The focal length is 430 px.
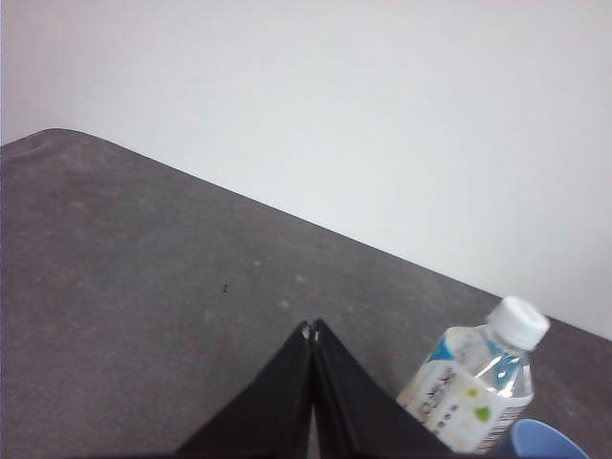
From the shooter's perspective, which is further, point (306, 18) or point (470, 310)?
point (470, 310)

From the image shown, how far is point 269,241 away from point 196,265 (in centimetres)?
14.5

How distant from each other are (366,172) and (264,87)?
0.680 feet

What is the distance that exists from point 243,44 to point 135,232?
0.308 metres

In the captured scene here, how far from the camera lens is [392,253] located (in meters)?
0.780

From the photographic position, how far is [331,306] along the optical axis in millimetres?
562

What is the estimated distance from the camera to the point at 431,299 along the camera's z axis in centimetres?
69.8

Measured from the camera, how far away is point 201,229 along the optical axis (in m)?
0.592

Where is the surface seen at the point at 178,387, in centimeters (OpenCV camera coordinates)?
(-11.4, 13.3, 36.8)

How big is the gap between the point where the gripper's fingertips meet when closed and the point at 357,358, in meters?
0.394

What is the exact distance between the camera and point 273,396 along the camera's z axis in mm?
83

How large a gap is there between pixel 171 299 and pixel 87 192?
21.3 cm

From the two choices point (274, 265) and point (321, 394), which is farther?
point (274, 265)

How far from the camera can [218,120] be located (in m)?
0.677

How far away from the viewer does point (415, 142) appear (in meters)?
0.678

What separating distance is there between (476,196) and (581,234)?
20.2cm

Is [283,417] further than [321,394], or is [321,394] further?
[321,394]

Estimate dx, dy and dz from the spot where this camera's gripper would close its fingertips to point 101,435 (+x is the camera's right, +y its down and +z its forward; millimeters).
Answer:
(-151, 116, 187)

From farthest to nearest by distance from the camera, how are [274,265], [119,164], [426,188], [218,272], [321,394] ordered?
[426,188] → [119,164] → [274,265] → [218,272] → [321,394]

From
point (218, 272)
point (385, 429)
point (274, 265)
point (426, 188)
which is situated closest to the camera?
point (385, 429)

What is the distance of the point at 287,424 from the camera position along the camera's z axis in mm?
77

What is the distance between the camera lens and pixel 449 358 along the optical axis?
0.273 meters

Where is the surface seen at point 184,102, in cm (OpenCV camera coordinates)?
(-19.8, -19.5, 66.6)

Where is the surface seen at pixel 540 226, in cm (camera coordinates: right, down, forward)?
(38.7, -0.7, 74.2)

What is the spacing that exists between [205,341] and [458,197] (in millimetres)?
485

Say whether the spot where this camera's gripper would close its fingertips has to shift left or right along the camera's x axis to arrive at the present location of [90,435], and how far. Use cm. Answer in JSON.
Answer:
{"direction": "left", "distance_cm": 15.8}

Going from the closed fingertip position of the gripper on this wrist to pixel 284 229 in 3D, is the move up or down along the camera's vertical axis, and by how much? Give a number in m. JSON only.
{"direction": "up", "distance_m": 0.032}
